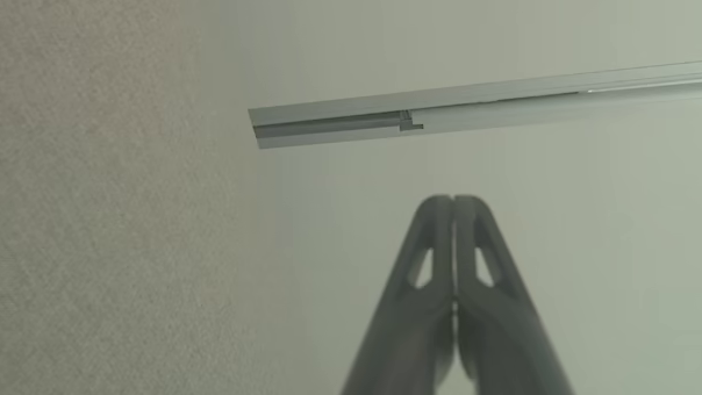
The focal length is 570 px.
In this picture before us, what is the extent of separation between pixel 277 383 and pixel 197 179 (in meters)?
0.192

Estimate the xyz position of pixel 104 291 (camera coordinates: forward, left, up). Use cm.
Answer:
(25.1, 9.7, -3.7)

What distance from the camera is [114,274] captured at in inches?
10.20

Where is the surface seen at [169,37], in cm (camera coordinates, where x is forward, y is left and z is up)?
(33.1, 9.8, 8.8)

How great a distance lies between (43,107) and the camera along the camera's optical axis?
8.93 inches

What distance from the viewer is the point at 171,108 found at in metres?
0.325

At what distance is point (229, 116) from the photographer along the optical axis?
0.410 meters

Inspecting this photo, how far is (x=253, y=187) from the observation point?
44.8 centimetres

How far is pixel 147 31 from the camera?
307 mm

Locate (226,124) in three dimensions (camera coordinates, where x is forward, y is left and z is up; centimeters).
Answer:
(40.3, 8.2, 4.9)

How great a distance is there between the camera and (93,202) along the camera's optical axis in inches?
9.82

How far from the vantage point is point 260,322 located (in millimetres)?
431

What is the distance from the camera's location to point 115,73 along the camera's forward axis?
27.5 centimetres

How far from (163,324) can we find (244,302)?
0.114m
